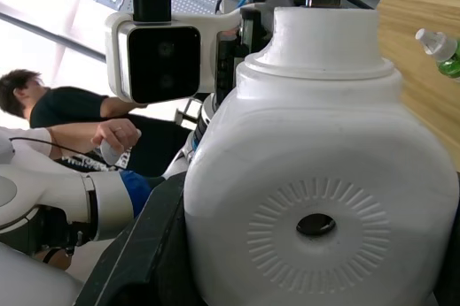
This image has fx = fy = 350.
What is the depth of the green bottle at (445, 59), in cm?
38.9
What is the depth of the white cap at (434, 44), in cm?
37.5
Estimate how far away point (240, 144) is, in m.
0.065
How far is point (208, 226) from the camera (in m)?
0.069
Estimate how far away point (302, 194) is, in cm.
6.9
